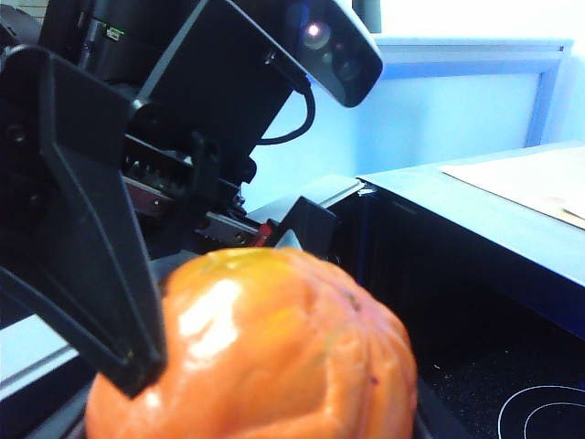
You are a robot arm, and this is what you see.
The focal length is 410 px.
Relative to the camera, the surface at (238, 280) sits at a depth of 8.2 centimetres.
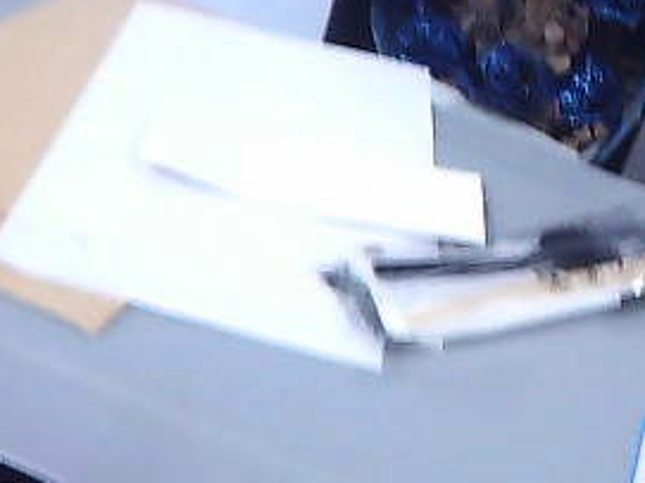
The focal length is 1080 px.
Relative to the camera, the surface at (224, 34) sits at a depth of 53.6 centimetres.
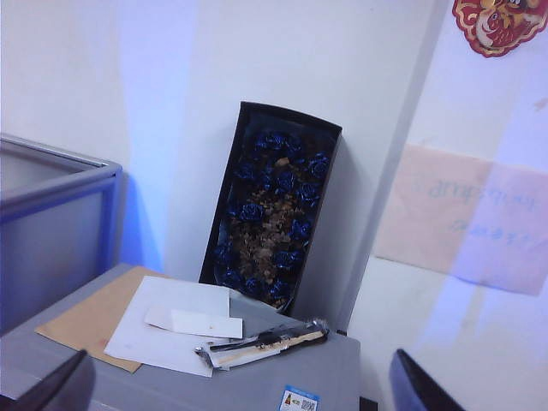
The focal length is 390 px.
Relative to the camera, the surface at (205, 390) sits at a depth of 47.3 centimetres.
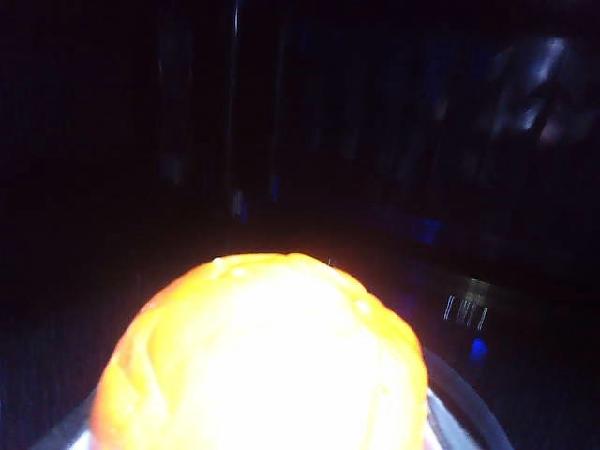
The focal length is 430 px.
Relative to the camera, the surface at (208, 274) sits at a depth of 9.6 centimetres.
